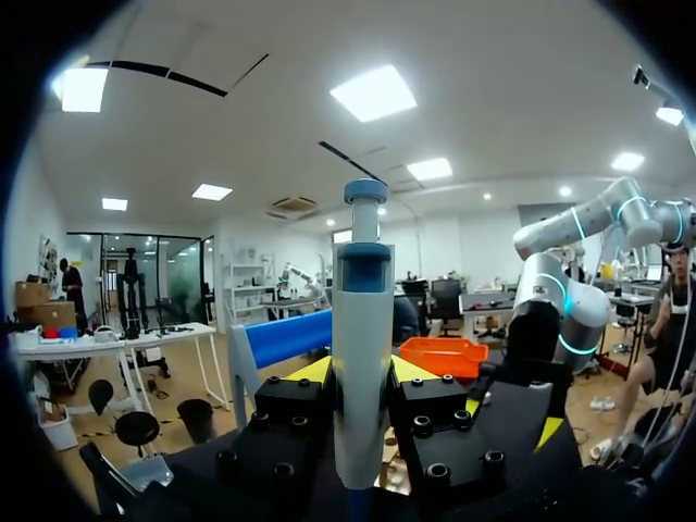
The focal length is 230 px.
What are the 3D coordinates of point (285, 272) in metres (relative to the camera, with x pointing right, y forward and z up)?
(-0.990, 2.970, 0.001)

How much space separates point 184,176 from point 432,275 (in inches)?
212.30

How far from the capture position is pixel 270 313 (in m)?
5.067

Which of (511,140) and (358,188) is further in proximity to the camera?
(511,140)

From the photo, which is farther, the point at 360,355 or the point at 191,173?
the point at 191,173

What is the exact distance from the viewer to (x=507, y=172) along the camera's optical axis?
302.1 cm

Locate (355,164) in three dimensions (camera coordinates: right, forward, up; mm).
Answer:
(-67, 2951, 1489)

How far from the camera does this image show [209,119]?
4.880ft

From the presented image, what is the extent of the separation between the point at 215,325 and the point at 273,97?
511.7 centimetres

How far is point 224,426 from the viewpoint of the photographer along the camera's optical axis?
1.248 meters

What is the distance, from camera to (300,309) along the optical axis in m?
5.019

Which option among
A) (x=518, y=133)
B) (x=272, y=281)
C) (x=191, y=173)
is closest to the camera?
(x=518, y=133)

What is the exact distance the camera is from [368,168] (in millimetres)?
3096

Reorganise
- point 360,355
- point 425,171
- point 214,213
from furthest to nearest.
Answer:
point 214,213
point 425,171
point 360,355

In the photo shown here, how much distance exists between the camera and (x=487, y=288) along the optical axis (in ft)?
11.452

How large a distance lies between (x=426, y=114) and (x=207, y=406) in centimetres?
315.8

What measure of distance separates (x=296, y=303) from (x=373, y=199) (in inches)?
130.47

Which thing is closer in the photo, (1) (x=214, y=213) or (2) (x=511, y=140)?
(2) (x=511, y=140)

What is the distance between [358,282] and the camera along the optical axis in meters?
0.081

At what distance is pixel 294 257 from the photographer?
582.9 cm

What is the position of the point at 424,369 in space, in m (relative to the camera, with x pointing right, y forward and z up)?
(0.209, 0.681, -0.312)

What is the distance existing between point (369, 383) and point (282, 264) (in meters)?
5.696

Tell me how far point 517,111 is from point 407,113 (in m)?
1.207
